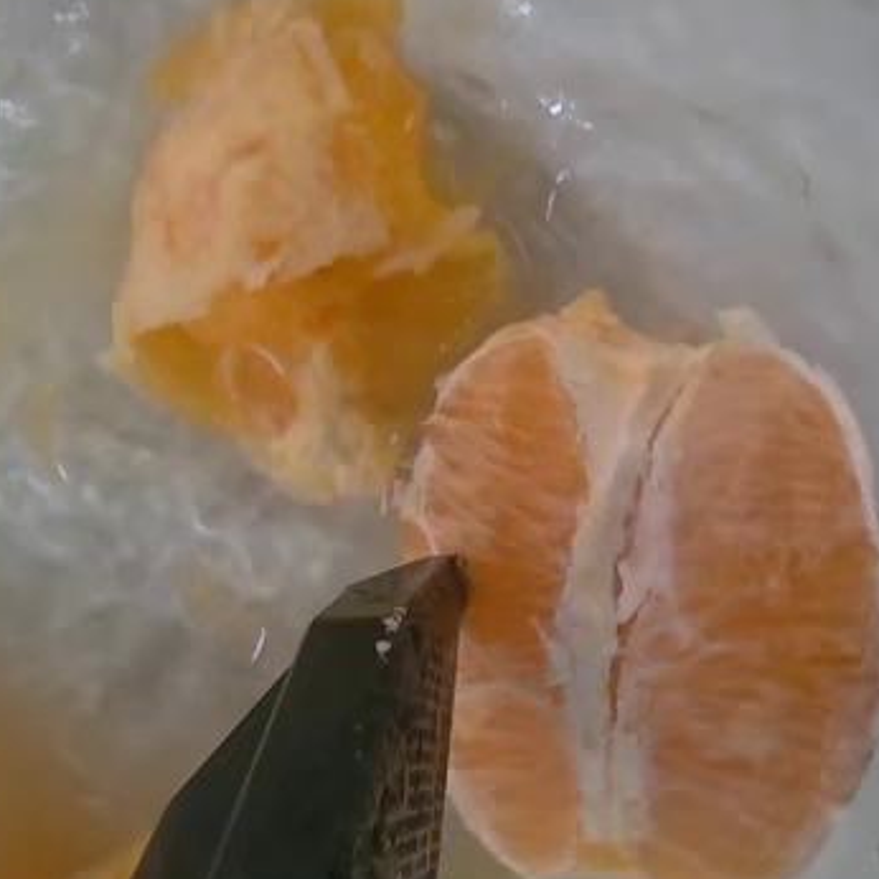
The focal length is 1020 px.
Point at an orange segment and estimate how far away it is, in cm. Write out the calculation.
Location: (303, 288)
Opposite edges: (188, 418), (403, 64)
Size in pixels = sqrt((403 - 188)^2 + (418 - 64)^2) = 414 px
Real size: about 4.4 cm
Depth = focal length * real size / size in pixels = 1020 * 4.4 / 414 = 10.8 cm
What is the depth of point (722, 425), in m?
0.097
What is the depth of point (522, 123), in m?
0.114
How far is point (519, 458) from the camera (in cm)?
10.3
